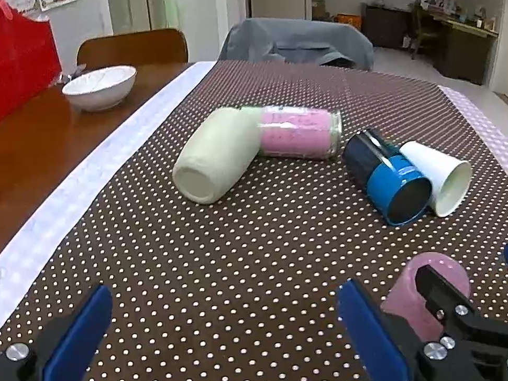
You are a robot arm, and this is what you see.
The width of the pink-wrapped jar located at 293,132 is 6.4 centimetres.
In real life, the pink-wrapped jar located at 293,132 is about 10.3 centimetres long.
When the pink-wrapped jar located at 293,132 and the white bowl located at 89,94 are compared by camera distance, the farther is the white bowl.
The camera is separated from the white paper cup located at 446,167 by 29.3 centimetres.
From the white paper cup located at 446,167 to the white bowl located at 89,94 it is 61.0 centimetres.
